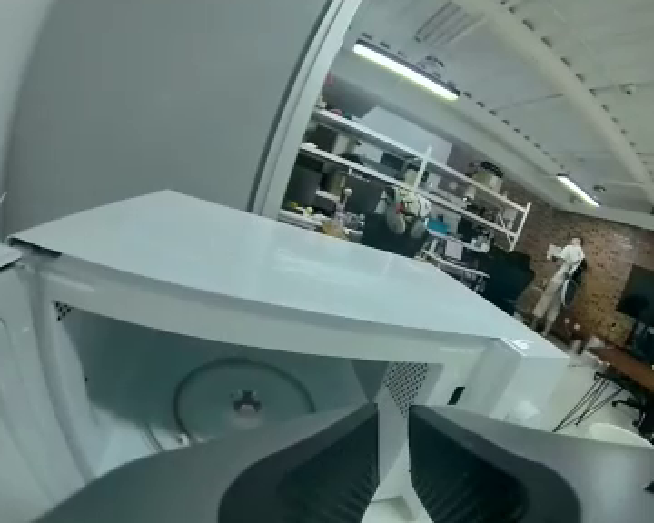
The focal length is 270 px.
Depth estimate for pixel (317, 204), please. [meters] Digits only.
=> 3.23
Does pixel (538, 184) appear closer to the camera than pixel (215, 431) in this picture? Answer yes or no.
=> no
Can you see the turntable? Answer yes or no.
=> yes
